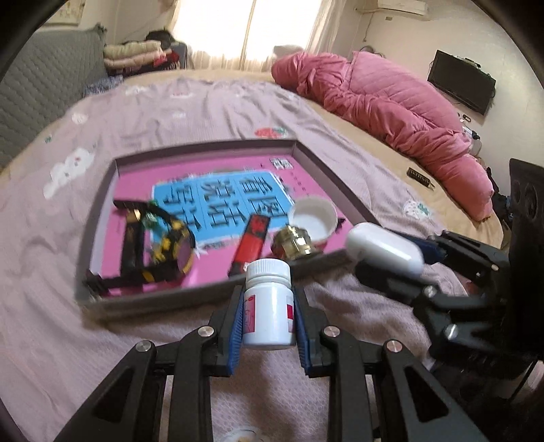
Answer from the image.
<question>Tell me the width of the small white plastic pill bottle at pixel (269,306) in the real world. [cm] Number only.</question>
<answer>2.5</answer>
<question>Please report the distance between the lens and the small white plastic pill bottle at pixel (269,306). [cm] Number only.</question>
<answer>9.5</answer>
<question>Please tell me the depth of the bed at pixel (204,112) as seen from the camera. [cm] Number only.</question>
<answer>43.1</answer>
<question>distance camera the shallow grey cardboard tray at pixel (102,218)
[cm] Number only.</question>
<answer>17.9</answer>
